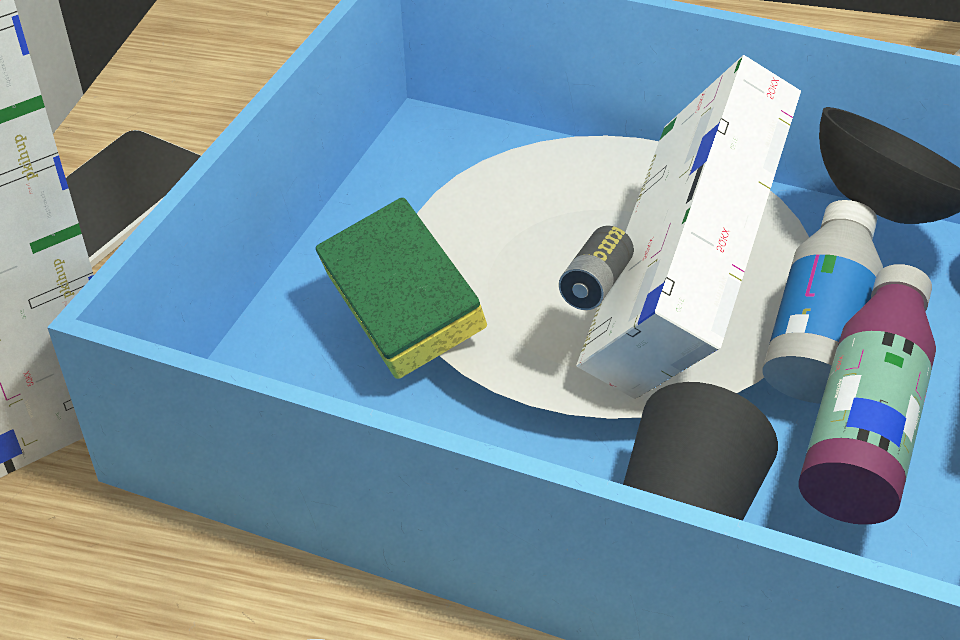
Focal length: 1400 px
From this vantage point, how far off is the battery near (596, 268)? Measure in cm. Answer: 74.6 cm
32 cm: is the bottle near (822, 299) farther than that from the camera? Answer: Yes
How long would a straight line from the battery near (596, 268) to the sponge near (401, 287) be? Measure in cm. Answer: 12.0 cm
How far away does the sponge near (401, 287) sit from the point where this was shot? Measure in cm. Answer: 80.0 cm
